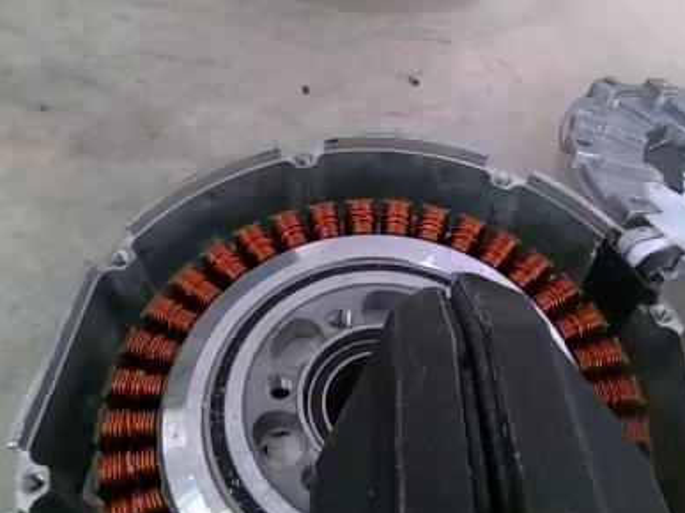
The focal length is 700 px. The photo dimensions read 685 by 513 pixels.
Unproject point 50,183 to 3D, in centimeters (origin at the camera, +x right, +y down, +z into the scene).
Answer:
(-6.0, -1.5, 14.8)

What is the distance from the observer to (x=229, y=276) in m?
0.108

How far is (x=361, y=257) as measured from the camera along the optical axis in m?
0.109

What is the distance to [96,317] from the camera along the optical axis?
102mm

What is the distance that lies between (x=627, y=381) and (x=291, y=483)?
50 millimetres

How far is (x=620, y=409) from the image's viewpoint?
0.098 metres

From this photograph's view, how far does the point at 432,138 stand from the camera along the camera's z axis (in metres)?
0.156

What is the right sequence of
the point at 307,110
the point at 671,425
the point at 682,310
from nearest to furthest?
the point at 671,425, the point at 682,310, the point at 307,110

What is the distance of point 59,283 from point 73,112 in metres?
0.048

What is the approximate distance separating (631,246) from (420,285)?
0.105ft

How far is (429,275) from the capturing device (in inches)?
4.23

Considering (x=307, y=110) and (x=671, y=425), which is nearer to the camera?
(x=671, y=425)

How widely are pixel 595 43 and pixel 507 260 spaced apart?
10.0cm

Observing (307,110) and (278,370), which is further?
(307,110)

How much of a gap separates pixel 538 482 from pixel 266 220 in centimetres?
7.2

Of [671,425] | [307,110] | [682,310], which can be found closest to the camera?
[671,425]

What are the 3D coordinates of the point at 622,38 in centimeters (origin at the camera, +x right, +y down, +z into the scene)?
(7.5, -5.9, 18.2)

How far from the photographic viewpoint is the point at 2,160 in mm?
151

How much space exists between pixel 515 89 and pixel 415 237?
75 millimetres

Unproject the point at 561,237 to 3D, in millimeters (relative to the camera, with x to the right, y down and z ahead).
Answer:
(36, -3, 111)

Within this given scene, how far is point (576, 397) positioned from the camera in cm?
6.5

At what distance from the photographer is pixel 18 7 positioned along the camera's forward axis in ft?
0.606
